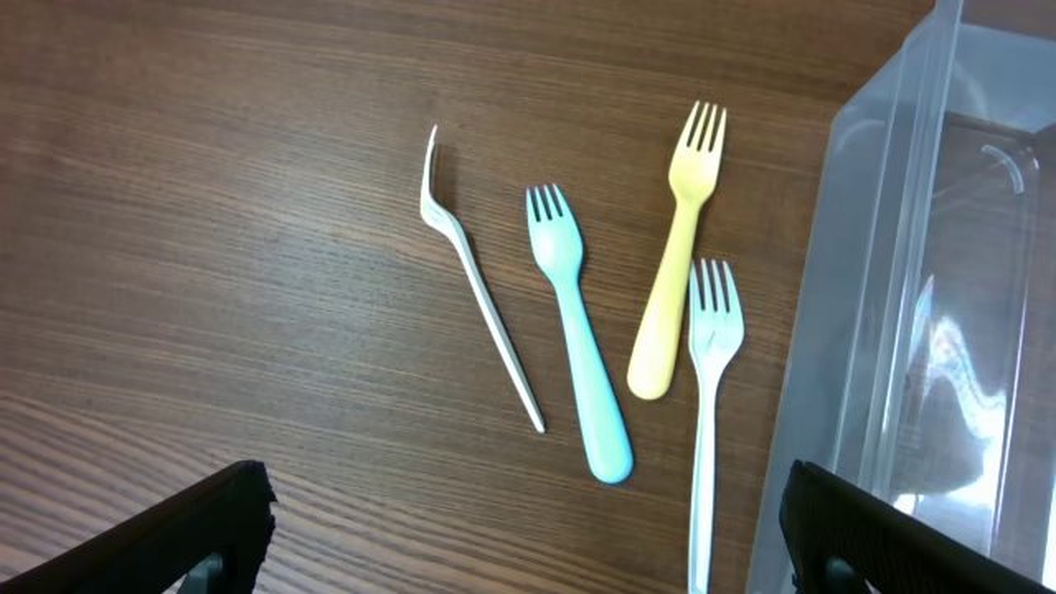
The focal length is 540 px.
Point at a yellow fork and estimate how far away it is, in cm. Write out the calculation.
Location: (698, 154)
Opposite edges: (647, 399), (707, 104)
Span in pixels = sqrt((707 - 647)^2 + (399 - 104)^2) = 301 px
Actual span ≈ 16.4 cm
Depth = focal length * actual span / span in pixels = 540 * 16.4 / 301 = 29.4 cm
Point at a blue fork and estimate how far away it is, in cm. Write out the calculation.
Location: (551, 223)
Opposite edges: (543, 187), (617, 483)
Span in pixels = sqrt((617 - 543)^2 + (483 - 187)^2) = 305 px
Actual span ≈ 15.7 cm
Depth = focal length * actual span / span in pixels = 540 * 15.7 / 305 = 27.8 cm
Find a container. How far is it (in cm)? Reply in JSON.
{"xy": [918, 396], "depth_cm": 26.9}
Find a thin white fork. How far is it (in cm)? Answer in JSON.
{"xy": [716, 319], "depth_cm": 26.5}
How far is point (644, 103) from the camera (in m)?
0.299
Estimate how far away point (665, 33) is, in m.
0.306
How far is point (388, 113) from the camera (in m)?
0.300
